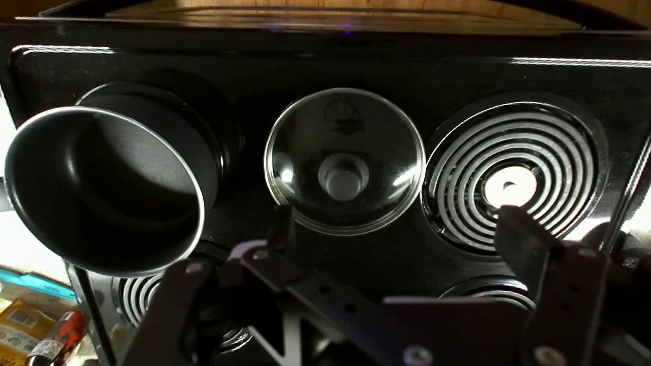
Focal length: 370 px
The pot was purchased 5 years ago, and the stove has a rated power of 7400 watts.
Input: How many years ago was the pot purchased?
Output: 5 years ago
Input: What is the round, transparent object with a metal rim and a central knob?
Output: A glass lid
Input: How far does the camera sit from the lid @ (346, 138)? Give it in centimetres.
Output: About 44.1 centimeters.
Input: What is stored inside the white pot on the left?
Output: The pot on the left is dark rather than white, and it appears to be empty.
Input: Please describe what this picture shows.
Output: The picture shows a black stovetop with coil burners, on which a dark pot and a glass lid are resting, with parts of a gripper in the foreground.
Input: Are the camera and pixel (369, 208) separated by more than 64 centimeters? Answer yes or no.
Output: No.
